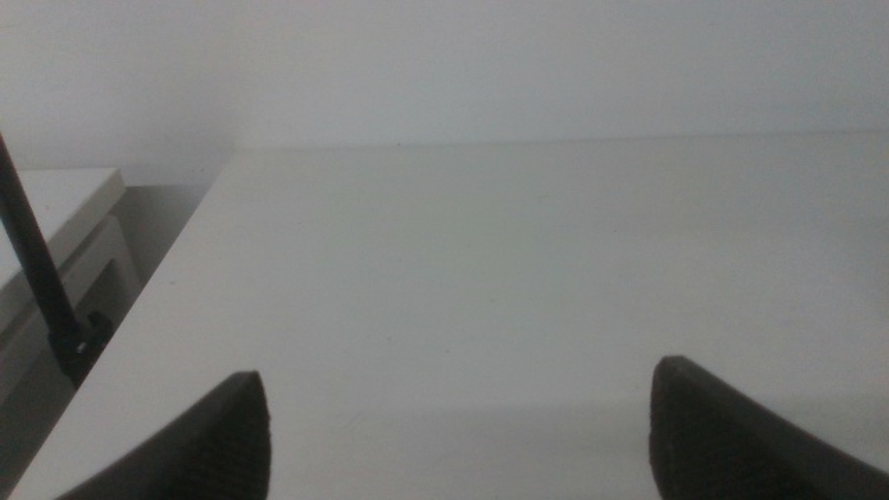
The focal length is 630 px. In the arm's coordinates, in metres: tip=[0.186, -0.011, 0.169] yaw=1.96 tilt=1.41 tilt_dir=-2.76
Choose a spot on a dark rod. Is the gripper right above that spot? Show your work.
Dark rod: at (39, 271)
Spot straight below the gripper: below the picture
Error right in the picture ≈ -0.263 m
Error up in the picture ≈ 0.258 m
Picture right, in the arm's axes = (cos(yaw), sin(yaw)) = (cos(1.96), sin(1.96)) = (-0.379, 0.925)
Picture up, in the arm's axes = (-sin(yaw), cos(yaw)) = (-0.925, -0.379)
Move = error right × picture right + error up × picture up = -0.263 × (-0.379, 0.925) + 0.258 × (-0.925, -0.379) = (-0.139, -0.341) m
New position = tip + move = (0.186, -0.011) + (-0.139, -0.341) = (0.047, -0.352) m
Length of the move = √((-0.139)² + (-0.341)²) = 0.368 m
Lined up (within 0.02 m)? 0.368 ≥ 0.02, so no
